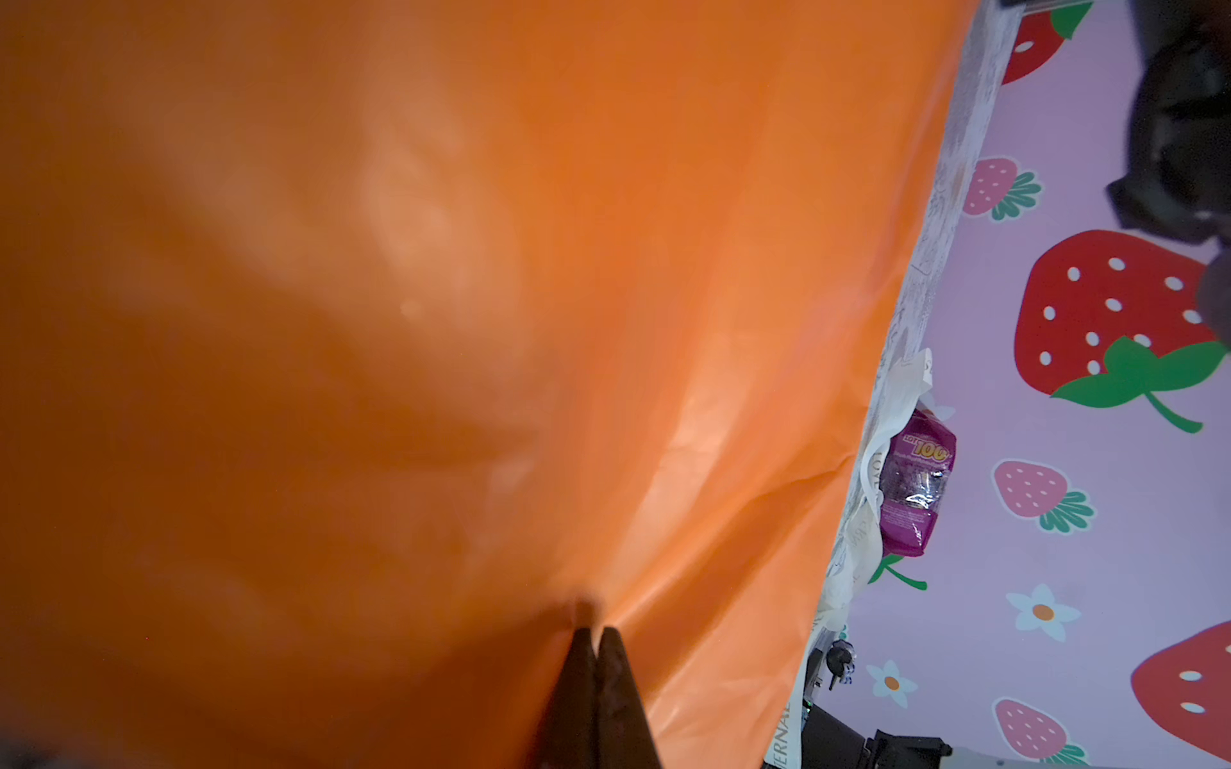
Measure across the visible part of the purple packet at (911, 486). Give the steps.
Real size ≈ 16.5 cm
Edge pixels: (891, 553), (933, 416)
Size in pixels = sqrt((933 - 891)^2 + (553 - 416)^2) = 143 px
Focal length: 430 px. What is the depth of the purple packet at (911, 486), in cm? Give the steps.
Depth = focal length * real size / size in pixels = 430 * 16.5 / 143 = 49.6 cm
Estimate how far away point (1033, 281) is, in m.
0.516
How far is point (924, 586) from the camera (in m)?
0.606
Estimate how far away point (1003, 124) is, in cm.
52.3
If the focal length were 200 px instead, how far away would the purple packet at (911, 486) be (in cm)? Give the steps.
Depth = focal length * real size / size in pixels = 200 * 16.5 / 143 = 23.1 cm
